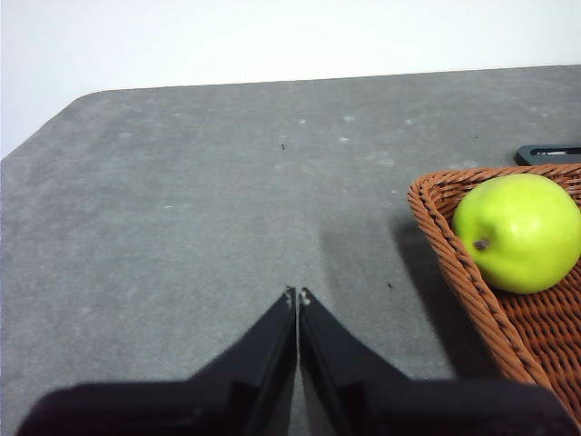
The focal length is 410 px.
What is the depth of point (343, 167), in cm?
45.1
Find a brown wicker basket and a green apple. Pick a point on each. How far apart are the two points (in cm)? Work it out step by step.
Brown wicker basket: at (454, 263), depth: about 21.7 cm
Green apple: at (517, 232), depth: about 22.8 cm
Difference in the image plane: about 4.2 cm
Depth difference = 22.8 - 21.7 = 1.1 cm
Total distance = sqrt(difference in the image plane^2 + depth difference^2) = sqrt(4.2^2 + 1.1^2) = 4.3 cm
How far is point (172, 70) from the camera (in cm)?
70.6
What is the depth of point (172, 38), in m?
0.678
